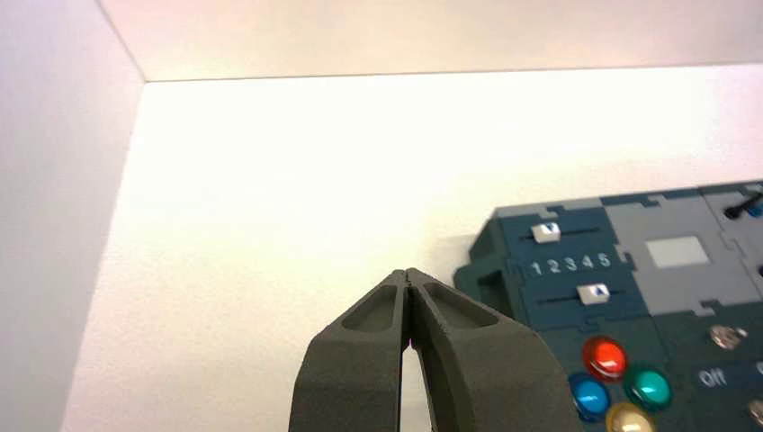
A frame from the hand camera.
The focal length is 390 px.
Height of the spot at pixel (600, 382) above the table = 4 in
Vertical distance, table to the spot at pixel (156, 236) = 0 in
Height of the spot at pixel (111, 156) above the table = 1 in
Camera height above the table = 15 in
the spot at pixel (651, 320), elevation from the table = 3 in
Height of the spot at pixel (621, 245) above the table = 3 in
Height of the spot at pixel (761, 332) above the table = 3 in
